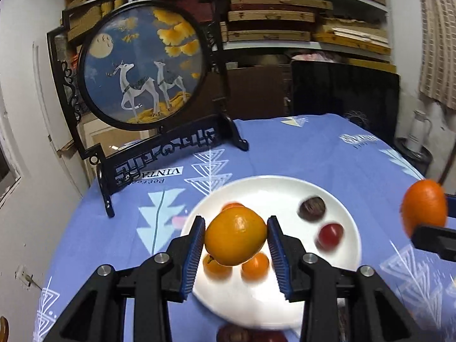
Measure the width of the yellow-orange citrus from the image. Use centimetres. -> 3.8 centimeters
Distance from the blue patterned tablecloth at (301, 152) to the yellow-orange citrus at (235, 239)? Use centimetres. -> 42.5 centimeters
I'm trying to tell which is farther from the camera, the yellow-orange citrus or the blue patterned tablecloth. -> The blue patterned tablecloth
